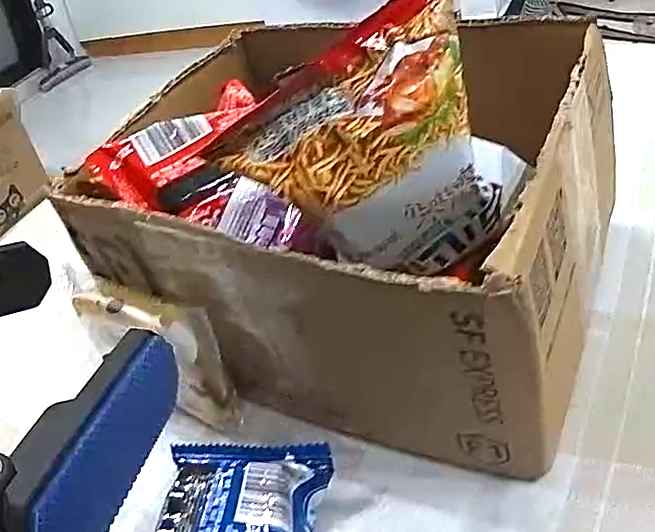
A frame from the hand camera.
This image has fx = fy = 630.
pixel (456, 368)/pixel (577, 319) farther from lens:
Pixel (577, 319).
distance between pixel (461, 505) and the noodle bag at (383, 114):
13.5 centimetres.
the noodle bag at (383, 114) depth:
15.8 centimetres.
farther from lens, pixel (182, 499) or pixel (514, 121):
Pixel (514, 121).
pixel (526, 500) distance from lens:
19.5 centimetres.
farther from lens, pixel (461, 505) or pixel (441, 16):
Pixel (461, 505).
